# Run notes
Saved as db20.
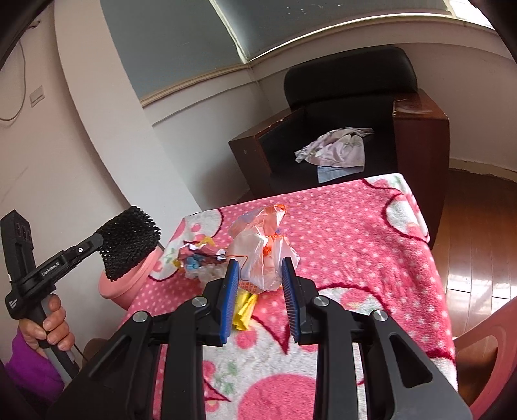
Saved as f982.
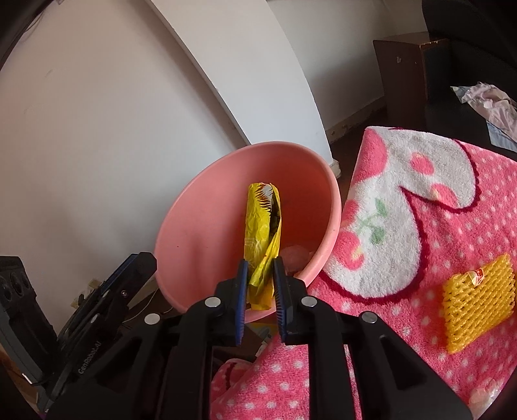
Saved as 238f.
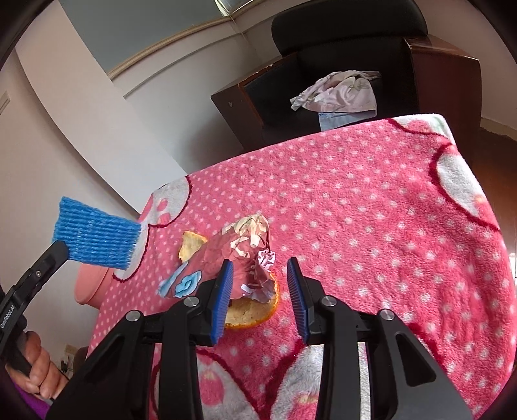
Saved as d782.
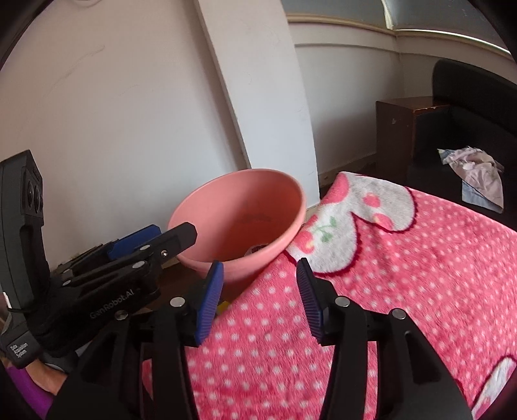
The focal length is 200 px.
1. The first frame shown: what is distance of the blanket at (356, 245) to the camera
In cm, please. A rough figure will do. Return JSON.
{"answer_cm": 25}
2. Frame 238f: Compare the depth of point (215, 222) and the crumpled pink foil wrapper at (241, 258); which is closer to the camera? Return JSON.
{"answer": "crumpled pink foil wrapper at (241, 258)"}
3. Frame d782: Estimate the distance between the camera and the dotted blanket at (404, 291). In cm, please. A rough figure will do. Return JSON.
{"answer_cm": 16}
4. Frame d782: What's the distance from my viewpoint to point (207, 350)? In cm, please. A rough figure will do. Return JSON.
{"answer_cm": 16}
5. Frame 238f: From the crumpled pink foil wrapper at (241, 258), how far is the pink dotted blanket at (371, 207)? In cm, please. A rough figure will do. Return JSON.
{"answer_cm": 11}
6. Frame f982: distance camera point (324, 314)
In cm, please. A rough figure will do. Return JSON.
{"answer_cm": 7}
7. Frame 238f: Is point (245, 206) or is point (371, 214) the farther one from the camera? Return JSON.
{"answer": "point (245, 206)"}
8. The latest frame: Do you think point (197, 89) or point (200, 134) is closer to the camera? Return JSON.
{"answer": "point (197, 89)"}
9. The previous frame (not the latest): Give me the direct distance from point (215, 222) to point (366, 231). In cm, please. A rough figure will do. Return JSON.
{"answer_cm": 17}
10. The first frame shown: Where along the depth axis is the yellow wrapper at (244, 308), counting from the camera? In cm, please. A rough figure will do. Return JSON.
{"answer_cm": 22}
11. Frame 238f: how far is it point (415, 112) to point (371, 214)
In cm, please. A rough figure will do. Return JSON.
{"answer_cm": 45}
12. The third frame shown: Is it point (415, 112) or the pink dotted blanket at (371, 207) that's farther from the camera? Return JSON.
{"answer": "point (415, 112)"}
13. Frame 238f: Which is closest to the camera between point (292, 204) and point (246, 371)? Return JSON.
{"answer": "point (246, 371)"}
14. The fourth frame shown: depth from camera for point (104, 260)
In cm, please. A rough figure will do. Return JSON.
{"answer_cm": 13}
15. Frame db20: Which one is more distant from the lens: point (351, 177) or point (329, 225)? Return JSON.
{"answer": "point (351, 177)"}
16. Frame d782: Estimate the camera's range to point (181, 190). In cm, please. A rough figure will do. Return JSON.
{"answer_cm": 80}
